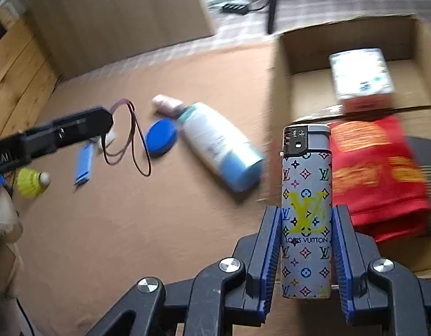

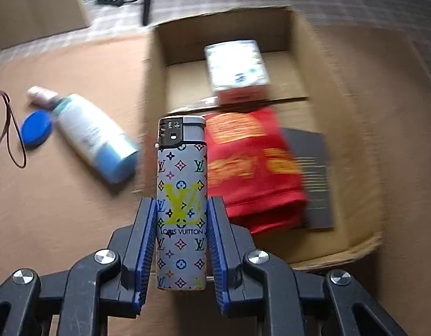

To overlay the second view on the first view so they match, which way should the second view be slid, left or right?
Right.

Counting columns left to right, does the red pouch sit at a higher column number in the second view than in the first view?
No.

